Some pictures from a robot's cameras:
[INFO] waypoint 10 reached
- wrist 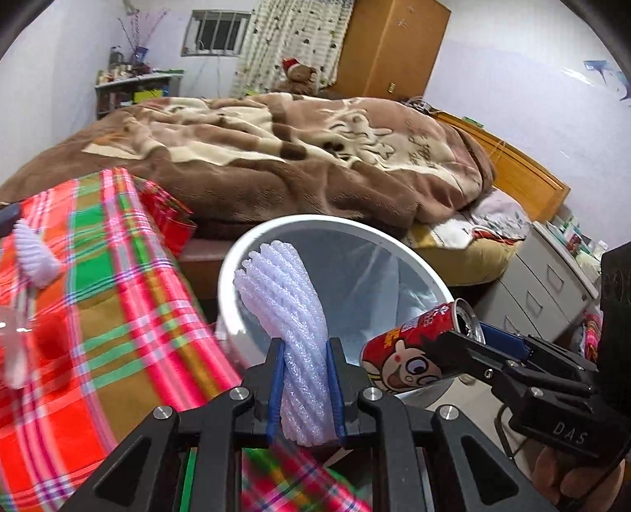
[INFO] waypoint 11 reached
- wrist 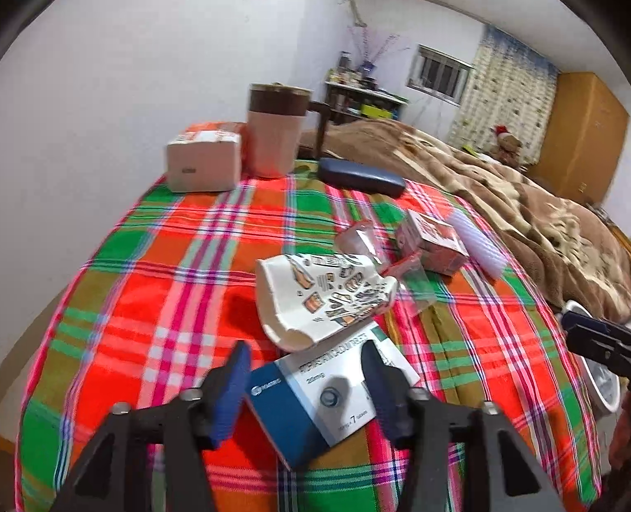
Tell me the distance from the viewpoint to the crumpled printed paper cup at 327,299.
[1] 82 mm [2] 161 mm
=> 2
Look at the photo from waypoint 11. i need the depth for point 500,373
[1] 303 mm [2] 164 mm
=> 2
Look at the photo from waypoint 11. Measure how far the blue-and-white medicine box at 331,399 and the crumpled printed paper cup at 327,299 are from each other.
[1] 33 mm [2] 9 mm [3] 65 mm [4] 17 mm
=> 3
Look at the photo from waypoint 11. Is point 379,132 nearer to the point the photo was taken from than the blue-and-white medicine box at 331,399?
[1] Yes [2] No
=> 2
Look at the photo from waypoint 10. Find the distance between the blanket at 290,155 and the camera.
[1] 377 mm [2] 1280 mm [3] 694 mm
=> 3
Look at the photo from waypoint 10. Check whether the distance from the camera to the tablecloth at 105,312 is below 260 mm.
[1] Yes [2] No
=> 1
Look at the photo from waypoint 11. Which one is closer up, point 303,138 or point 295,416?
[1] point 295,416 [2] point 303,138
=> 1
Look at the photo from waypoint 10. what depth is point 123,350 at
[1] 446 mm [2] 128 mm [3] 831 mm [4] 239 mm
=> 2
